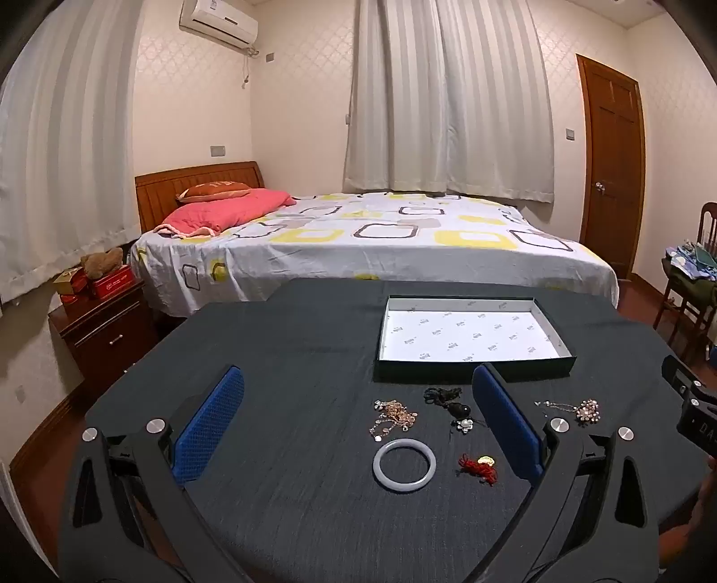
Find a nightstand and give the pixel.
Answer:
(104, 332)

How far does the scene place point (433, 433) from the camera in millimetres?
296

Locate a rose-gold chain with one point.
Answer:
[394, 417]

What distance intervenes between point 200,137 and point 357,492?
2.177 meters

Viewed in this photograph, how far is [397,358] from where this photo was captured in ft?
1.421

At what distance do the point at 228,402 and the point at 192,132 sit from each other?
2.091m

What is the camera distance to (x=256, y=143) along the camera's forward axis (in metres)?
2.124

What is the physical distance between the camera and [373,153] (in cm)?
192.7

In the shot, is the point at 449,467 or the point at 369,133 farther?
the point at 369,133

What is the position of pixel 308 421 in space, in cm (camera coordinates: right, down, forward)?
(-6.5, 17.0, 32.4)

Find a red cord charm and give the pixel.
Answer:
(478, 468)

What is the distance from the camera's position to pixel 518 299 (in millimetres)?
521

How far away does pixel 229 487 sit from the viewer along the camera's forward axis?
8.90 inches

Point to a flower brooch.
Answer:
(587, 409)

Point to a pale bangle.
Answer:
(404, 466)

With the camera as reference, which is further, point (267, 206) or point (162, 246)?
point (267, 206)

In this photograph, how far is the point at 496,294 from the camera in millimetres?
647

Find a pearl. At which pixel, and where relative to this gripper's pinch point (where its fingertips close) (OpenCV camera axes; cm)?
(452, 405), offset (12.3, 11.6, 19.4)

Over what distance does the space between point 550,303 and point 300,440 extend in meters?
0.623

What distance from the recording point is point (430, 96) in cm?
161.8

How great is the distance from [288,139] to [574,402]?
2471 mm

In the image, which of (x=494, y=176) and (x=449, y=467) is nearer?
(x=449, y=467)

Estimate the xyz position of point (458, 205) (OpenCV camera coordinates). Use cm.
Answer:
(59.3, -50.4, 152.7)
